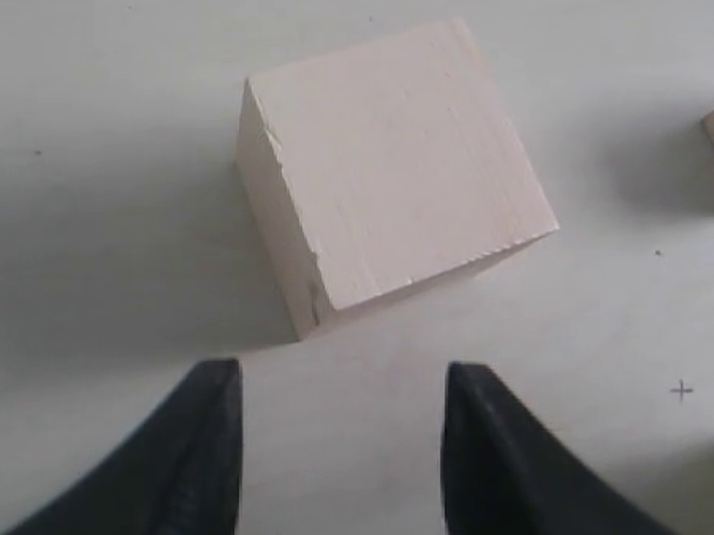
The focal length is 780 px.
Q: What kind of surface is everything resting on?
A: A flat, light grey surface
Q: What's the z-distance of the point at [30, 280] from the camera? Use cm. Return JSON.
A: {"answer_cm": 29.0}
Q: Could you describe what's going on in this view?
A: A pale block with slightly chipped edges sits at an angle in front of two dark, blurry gripper fingers. The surface beneath it is light grey with a few small dark specks and a little plus-shaped mark on the right. Part of another object just peeks in at the right edge, with soft shadows around it.
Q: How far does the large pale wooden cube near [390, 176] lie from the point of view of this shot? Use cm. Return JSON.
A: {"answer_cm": 24.2}
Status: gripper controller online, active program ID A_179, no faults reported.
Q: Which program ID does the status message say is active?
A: The active program ID is A_179.
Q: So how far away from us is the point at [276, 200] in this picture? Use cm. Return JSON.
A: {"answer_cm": 25.8}
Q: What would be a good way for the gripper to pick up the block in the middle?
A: Turn the gripper to line up with two opposite sides of the block, then close on them gently and lift straight up.
